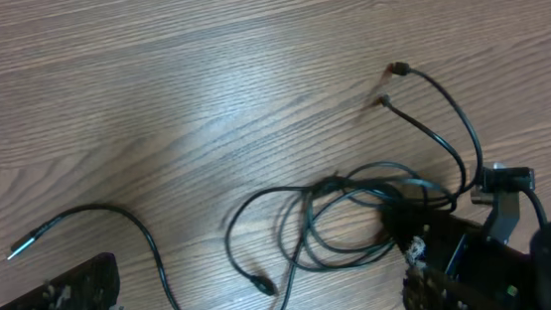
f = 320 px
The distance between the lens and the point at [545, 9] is 44.6cm.
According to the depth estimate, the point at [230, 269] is 35.7cm from the camera.
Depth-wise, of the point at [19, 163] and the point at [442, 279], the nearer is the point at [442, 279].
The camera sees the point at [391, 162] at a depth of 40.0cm.
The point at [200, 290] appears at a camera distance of 35.0cm.
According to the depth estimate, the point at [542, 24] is 44.6cm from the camera.
